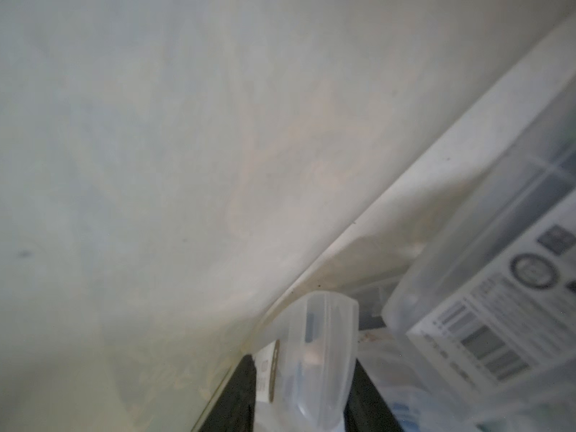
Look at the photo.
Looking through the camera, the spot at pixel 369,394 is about 7 centimeters away.
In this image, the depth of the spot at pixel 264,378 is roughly 10 centimeters.
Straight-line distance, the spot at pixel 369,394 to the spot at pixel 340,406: 2 centimeters.
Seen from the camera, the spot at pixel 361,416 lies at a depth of 6 centimeters.
